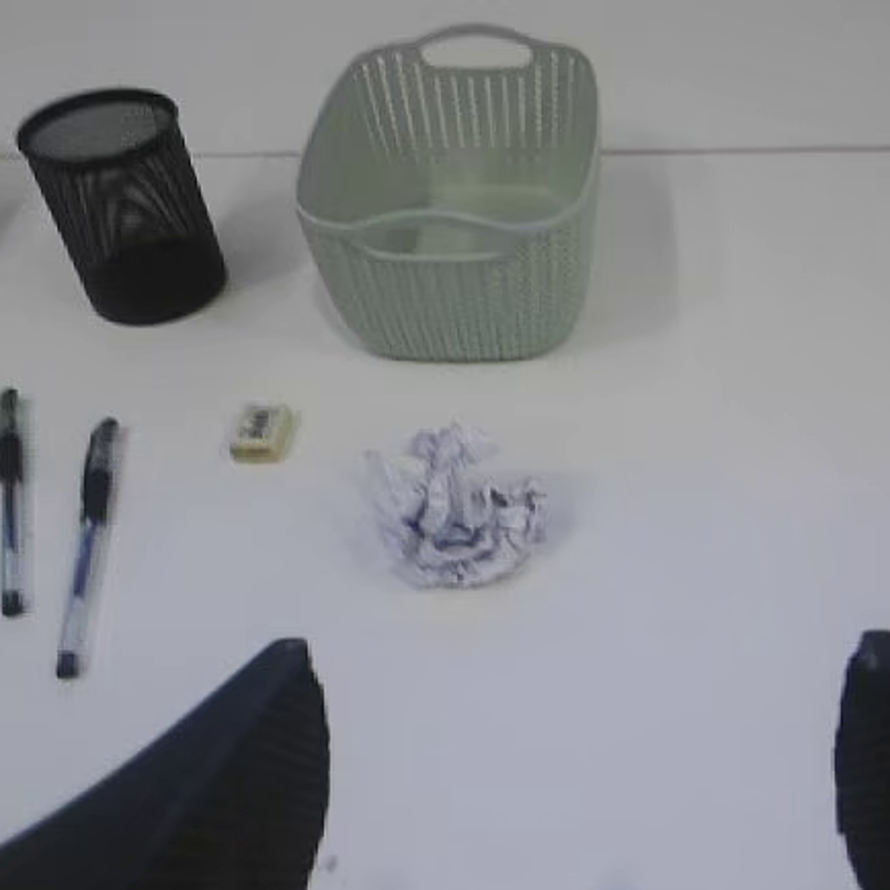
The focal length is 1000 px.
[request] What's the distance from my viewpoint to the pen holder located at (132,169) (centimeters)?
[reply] It's about 52.1 cm away.
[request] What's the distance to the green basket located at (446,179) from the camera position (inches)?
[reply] 26.4 in from the camera.
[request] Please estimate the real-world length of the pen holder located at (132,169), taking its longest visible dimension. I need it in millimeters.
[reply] I'd say 131 mm.
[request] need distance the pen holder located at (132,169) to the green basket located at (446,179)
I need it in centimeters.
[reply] My estimate is 20.8 cm.
